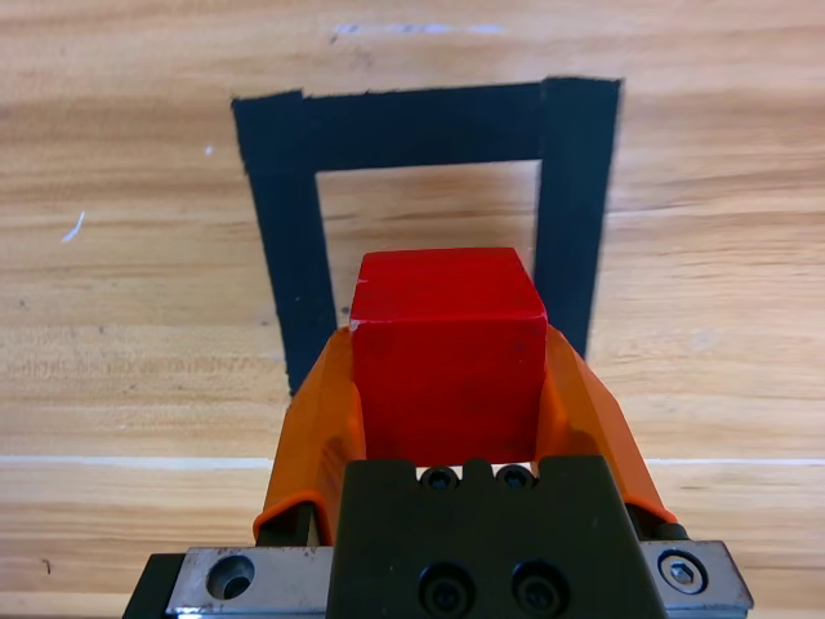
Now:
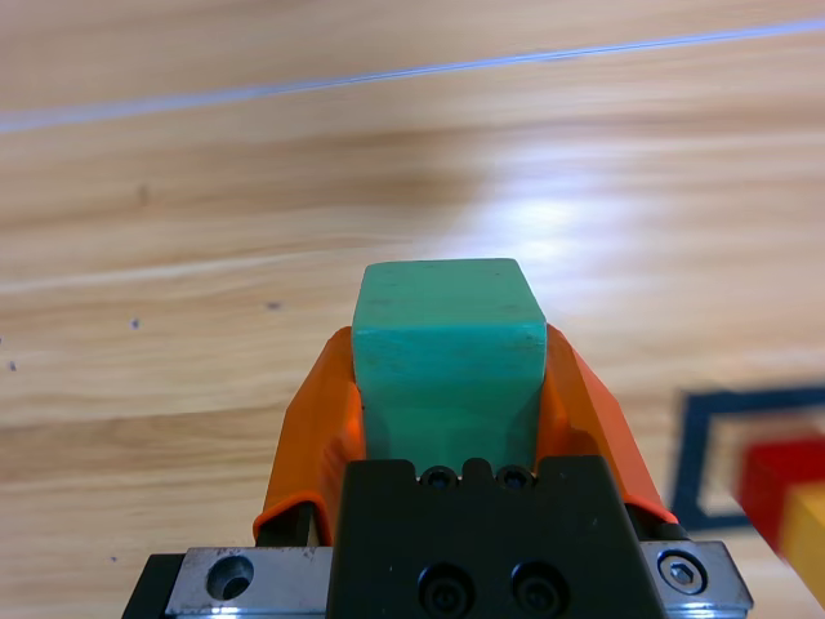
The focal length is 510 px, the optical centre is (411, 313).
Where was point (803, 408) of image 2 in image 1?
[453, 145]
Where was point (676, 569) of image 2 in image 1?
on the gripper
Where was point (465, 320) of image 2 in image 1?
moved
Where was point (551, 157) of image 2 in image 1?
out of view
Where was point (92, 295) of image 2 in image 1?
out of view
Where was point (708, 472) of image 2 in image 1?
[325, 276]
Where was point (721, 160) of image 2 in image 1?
out of view
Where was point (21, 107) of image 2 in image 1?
out of view
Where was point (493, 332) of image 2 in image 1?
moved
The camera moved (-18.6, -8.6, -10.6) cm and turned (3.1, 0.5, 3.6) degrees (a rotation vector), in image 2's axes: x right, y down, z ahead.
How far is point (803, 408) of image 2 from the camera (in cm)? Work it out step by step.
In image 1: (453, 145)
Lens distortion: small
Without the rotation = (453, 145) rotated by (-3.1, -0.5, -3.6) degrees = (438, 173)
Disparity in x = 438 - 803 = -365 px
Pixels from centre = 438 - 411 = 27 px
Depth = (focal length · move right - pixels from centre · move ahead) / disparity = (510 · (-18.6) - 27 · (-10.6)) / (-365) = (-9486 - (-286.2)) / (-365) = -9199.8 / (-365) = 25.2 cm
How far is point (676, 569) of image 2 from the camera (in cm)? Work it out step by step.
In image 1: it moves with the camera, so can't triangulate
Estimated depth ≈ 7.5 cm
